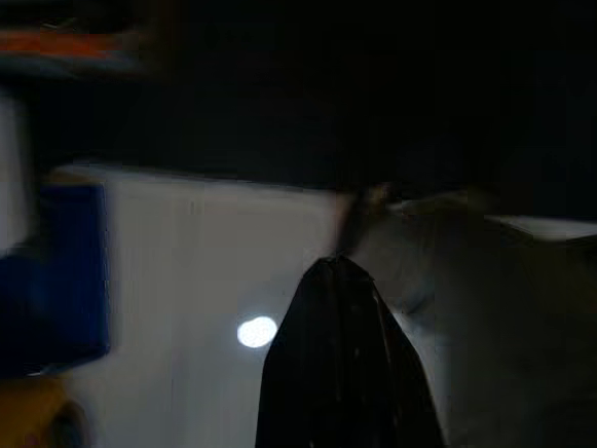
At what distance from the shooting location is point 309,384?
69 millimetres

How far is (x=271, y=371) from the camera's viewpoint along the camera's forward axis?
0.075 m

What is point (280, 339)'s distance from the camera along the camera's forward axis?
0.264 feet

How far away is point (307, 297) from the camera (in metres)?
0.089

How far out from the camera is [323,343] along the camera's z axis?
7.5cm

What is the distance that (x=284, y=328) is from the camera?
83mm

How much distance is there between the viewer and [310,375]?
7.1 centimetres

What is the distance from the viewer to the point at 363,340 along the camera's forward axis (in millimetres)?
75
